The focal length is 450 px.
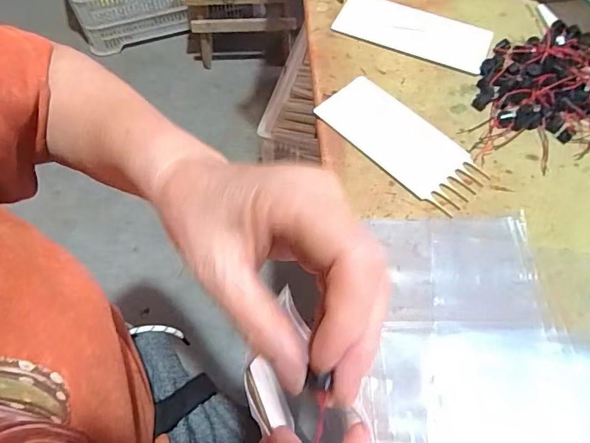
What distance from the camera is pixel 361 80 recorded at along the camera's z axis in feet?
1.352

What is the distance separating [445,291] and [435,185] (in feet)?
0.290

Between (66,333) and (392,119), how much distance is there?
11.74 inches

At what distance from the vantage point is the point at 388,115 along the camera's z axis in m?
0.393

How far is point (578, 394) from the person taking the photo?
11.50 inches

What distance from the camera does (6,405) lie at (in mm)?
207

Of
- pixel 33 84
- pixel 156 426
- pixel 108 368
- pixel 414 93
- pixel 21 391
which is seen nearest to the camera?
pixel 21 391

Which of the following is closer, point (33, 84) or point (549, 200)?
point (33, 84)

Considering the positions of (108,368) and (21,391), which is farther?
(108,368)

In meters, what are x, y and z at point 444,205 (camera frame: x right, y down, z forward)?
(0.118, -0.013, 0.357)

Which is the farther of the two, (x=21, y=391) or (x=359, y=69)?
(x=359, y=69)

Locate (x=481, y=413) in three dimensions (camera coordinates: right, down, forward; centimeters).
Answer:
(11.8, 12.1, 28.6)

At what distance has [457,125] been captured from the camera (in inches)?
15.56

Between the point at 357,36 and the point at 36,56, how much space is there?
288 millimetres

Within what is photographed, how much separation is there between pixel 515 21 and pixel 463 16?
0.171ft

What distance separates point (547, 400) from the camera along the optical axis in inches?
11.43

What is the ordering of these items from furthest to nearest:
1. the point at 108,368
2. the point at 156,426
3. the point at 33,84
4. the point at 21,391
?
the point at 156,426 → the point at 33,84 → the point at 108,368 → the point at 21,391

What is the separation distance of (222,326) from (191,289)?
0.123m

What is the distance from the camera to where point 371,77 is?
0.423m

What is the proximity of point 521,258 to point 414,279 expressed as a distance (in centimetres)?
8.4

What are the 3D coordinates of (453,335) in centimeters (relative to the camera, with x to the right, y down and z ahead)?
(10.7, 7.7, 30.6)

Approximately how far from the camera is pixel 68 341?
0.245m

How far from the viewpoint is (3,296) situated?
22.3 cm
